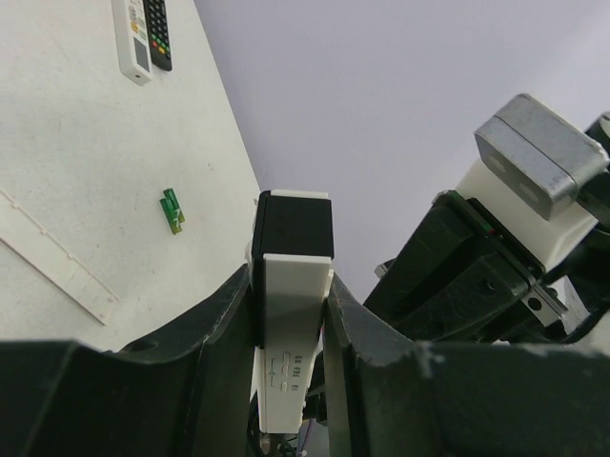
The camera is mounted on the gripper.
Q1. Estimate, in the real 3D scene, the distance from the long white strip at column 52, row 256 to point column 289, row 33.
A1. 606 mm

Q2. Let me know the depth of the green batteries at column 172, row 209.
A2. 436 mm

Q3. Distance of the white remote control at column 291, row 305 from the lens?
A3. 116 mm

